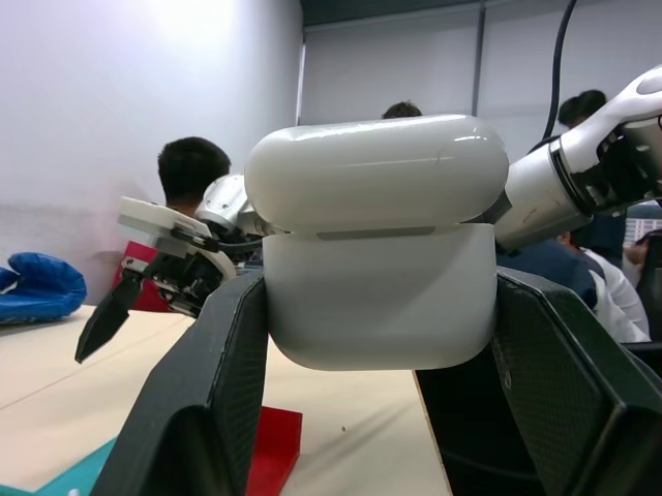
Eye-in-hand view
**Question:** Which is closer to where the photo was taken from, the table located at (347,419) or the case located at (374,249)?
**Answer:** The case, it seems.

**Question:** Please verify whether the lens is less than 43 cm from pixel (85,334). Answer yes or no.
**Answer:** yes

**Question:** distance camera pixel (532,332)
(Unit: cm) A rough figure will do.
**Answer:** About 7 cm from the camera.

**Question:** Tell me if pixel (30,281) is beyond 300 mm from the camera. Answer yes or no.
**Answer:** yes

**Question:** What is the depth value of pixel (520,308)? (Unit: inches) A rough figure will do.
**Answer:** Close to 3 in.

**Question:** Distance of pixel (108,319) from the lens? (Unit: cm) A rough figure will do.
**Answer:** About 33 cm from the camera.

